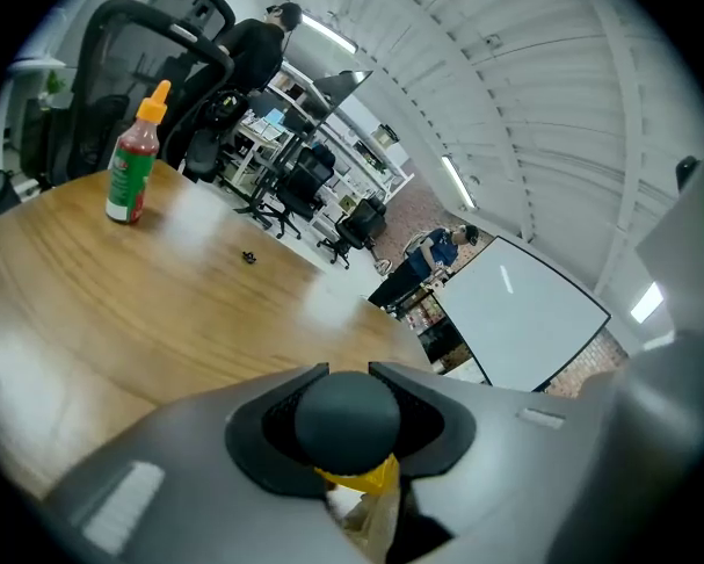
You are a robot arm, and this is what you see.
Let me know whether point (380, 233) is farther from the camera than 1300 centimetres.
no
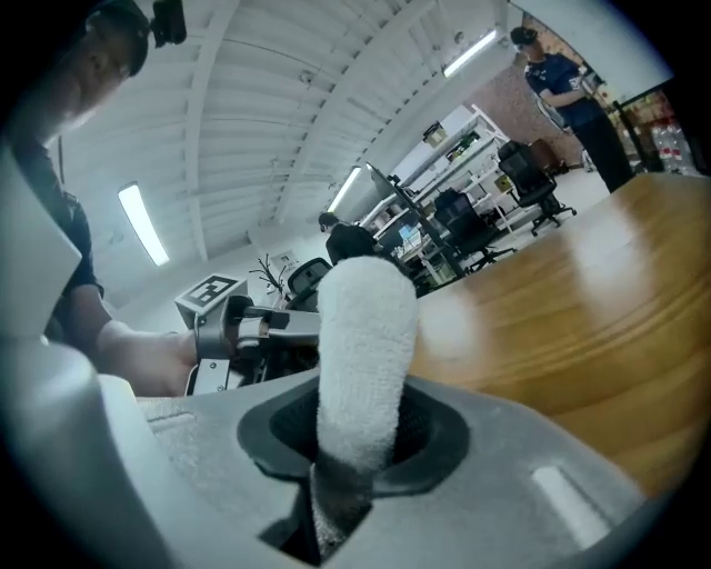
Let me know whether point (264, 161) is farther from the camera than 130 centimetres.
yes
